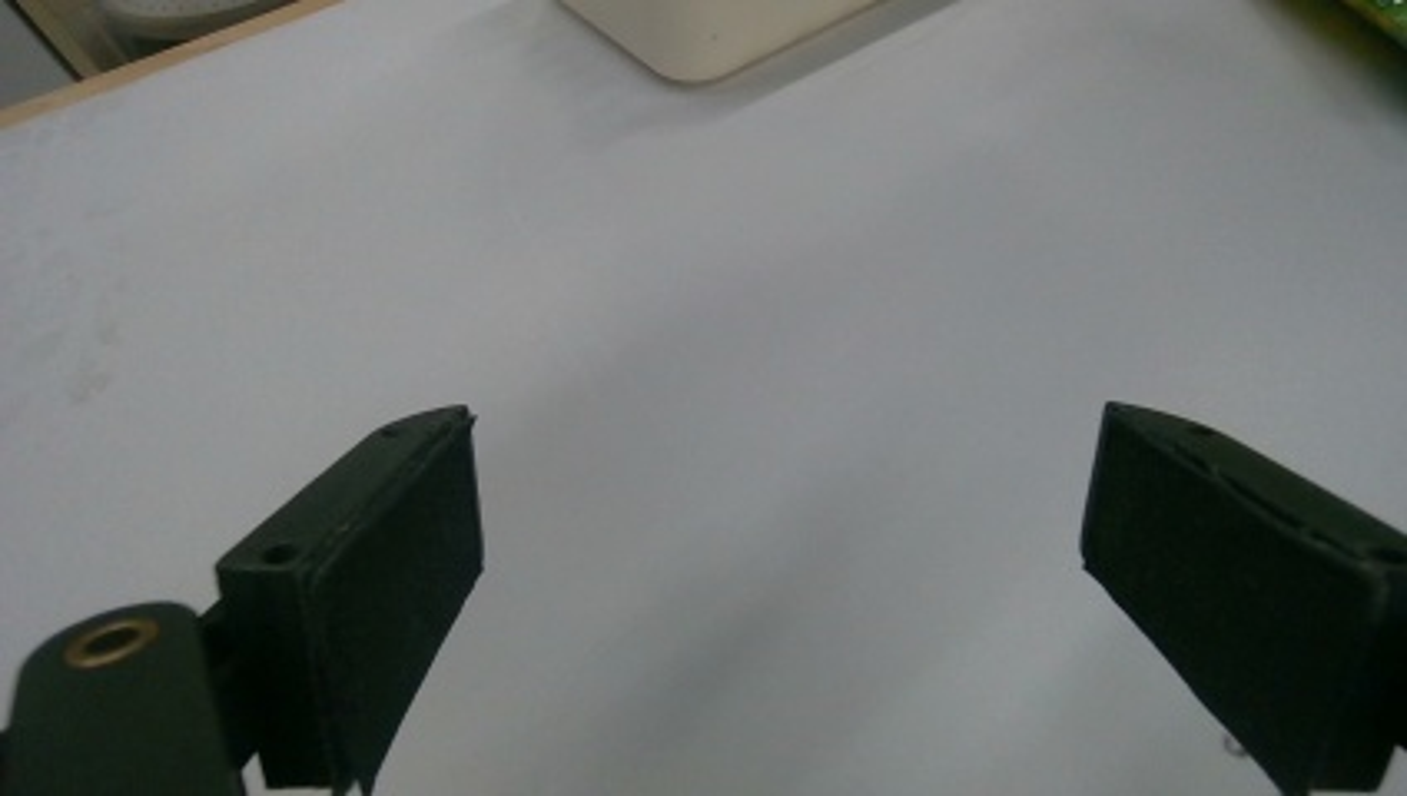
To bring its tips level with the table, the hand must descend 6.3 centimeters.
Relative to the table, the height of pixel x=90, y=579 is 0.0 centimeters.
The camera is 16.1 centimeters above the table.
